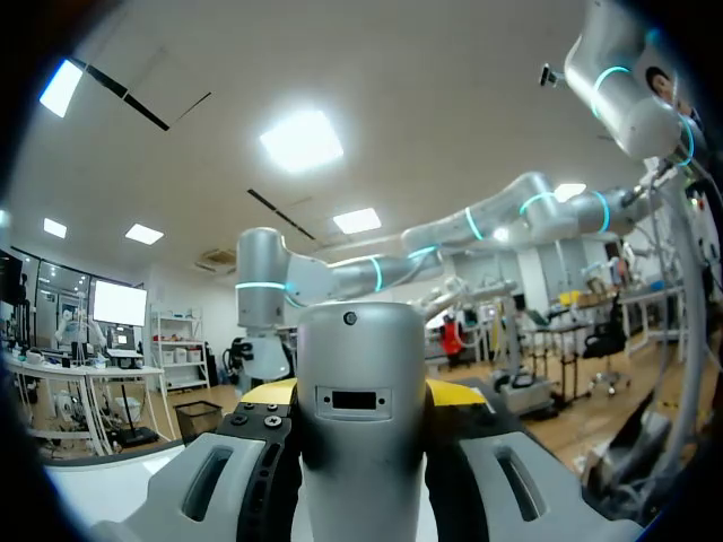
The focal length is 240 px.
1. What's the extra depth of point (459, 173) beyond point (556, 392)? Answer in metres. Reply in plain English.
It's 1.06 m farther away.
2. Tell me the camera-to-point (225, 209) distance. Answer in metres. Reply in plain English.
Roughly 2.61 m.
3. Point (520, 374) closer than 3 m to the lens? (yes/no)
yes
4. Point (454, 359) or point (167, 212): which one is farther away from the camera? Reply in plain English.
Point (454, 359) is deeper.
